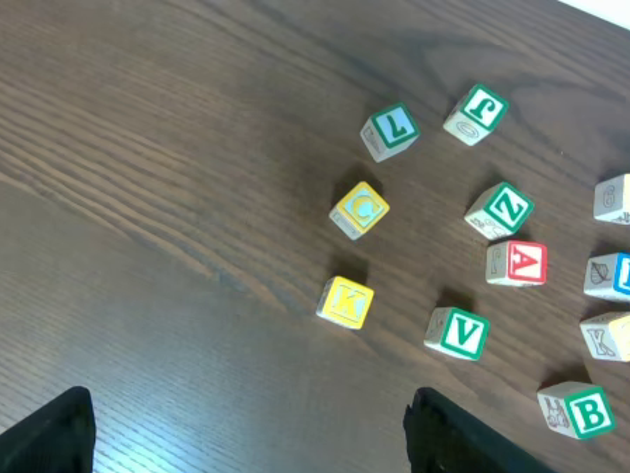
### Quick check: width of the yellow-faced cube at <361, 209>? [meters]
Approximately 0.037 m

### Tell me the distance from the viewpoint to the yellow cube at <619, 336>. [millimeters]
Approximately 326 mm

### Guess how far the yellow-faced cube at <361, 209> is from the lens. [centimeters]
Approximately 33.7 cm

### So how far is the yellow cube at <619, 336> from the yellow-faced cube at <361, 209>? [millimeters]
Approximately 207 mm

